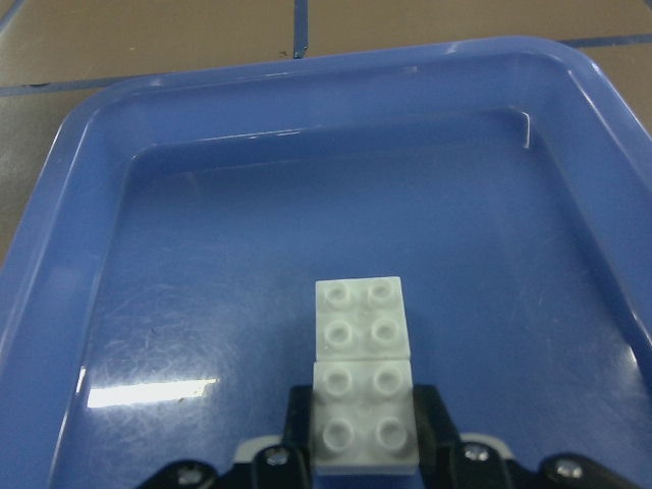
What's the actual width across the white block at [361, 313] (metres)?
Approximately 0.031 metres.
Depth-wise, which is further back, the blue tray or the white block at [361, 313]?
The blue tray.
